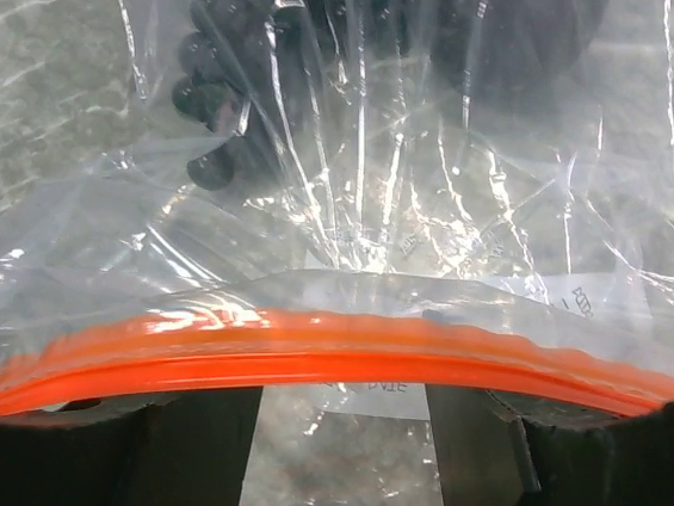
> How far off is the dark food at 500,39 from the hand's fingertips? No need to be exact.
133 millimetres
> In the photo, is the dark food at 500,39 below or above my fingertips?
above
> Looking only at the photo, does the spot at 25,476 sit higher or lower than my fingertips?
lower
